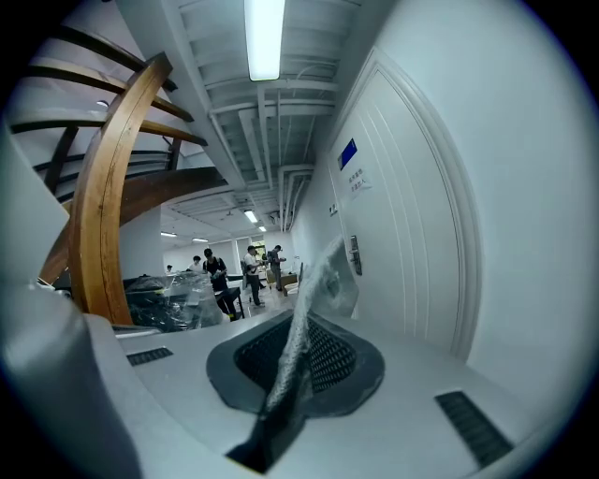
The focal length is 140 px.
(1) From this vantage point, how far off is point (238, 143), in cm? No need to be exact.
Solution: 155 cm
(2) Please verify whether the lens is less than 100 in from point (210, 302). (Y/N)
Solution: Y
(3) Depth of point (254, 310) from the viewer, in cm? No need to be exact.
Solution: 346 cm
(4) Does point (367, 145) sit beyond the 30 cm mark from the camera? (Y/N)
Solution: Y
